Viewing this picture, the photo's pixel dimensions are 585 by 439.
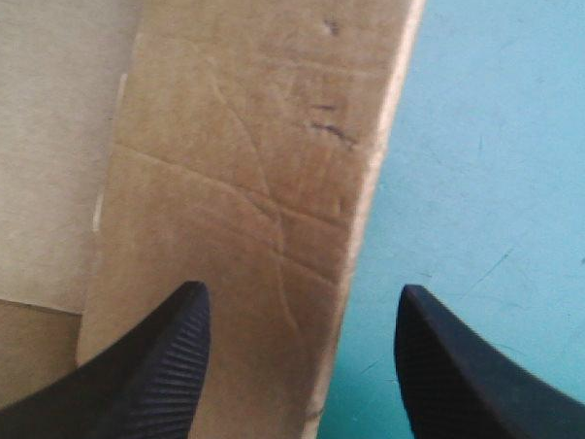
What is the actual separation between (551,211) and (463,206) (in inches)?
1.58

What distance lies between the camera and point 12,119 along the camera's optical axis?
8.17 inches

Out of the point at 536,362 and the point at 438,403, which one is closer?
the point at 438,403

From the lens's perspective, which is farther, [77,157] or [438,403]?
[77,157]

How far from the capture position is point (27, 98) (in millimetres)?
206

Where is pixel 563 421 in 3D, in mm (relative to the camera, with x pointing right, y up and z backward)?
(37, -28, -68)

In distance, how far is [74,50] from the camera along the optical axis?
20.1 centimetres

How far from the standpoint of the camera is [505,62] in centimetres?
20.4

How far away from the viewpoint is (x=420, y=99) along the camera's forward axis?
0.207 meters

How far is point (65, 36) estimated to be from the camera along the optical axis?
0.200 metres

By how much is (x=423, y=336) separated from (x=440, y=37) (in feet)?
0.486

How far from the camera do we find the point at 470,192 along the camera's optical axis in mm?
217

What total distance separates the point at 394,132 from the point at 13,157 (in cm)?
16.7

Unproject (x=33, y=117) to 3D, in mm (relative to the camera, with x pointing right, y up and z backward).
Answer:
(-111, 44, -207)

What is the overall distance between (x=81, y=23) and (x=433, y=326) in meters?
0.186

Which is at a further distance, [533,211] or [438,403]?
[533,211]

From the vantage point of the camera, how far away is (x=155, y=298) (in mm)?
165

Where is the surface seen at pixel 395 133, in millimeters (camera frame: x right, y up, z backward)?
(46, 38, -211)

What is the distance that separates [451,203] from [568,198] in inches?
2.05

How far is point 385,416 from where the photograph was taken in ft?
0.794

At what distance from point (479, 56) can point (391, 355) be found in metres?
0.143
